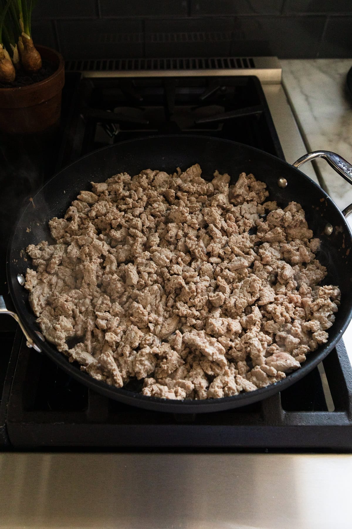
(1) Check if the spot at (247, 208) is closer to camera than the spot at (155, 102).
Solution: Yes
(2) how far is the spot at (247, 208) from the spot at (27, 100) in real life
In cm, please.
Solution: Approximately 24.7 cm
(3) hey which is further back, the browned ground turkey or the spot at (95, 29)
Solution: The spot at (95, 29)
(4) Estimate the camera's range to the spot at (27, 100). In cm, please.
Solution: Approximately 57.9 cm
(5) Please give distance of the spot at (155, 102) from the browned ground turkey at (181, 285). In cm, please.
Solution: Approximately 28.4 cm
